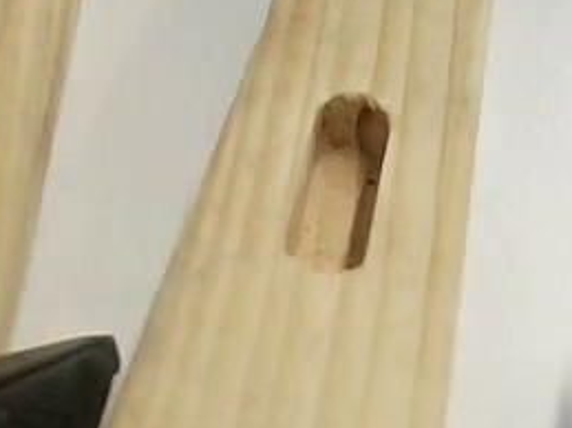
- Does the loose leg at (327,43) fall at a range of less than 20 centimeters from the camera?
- Yes.
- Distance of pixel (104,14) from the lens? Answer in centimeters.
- 15.5 centimeters.
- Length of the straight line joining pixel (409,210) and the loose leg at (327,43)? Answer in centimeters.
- 3.3 centimeters.
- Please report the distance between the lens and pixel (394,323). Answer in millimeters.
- 80 millimeters.
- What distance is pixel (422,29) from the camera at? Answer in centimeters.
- 10.8 centimeters.
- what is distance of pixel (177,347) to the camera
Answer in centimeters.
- 8.0 centimeters.
